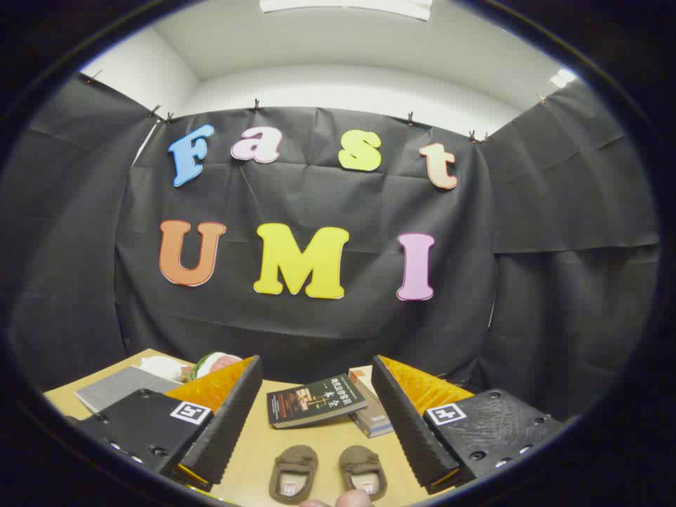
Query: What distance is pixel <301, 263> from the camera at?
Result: approximately 0.849m
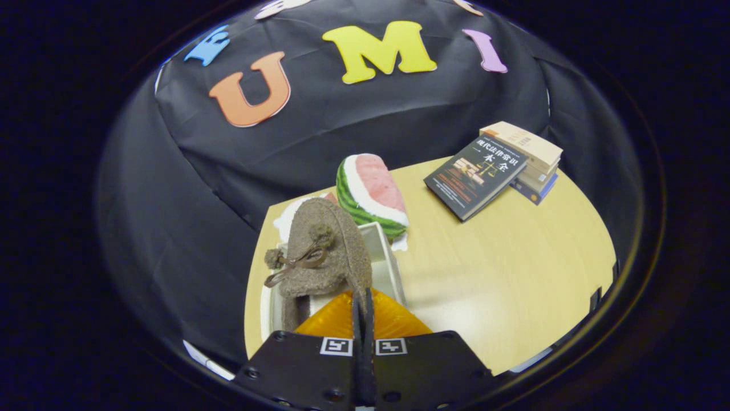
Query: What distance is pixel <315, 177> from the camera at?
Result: approximately 0.719m
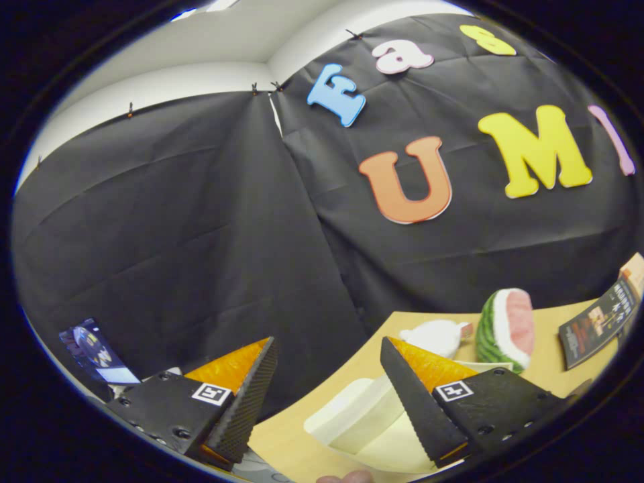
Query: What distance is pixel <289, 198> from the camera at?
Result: approximately 0.901m
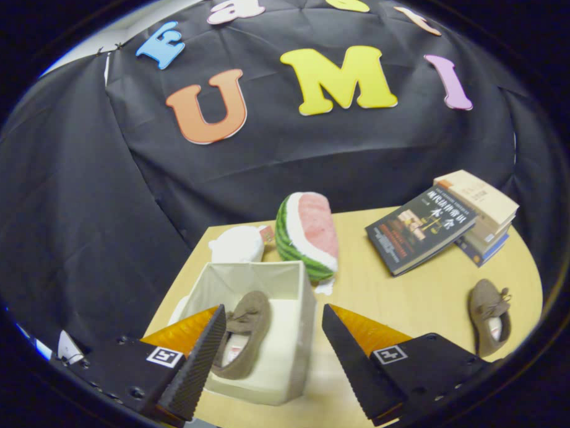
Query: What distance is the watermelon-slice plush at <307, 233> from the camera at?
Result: approximately 0.417m
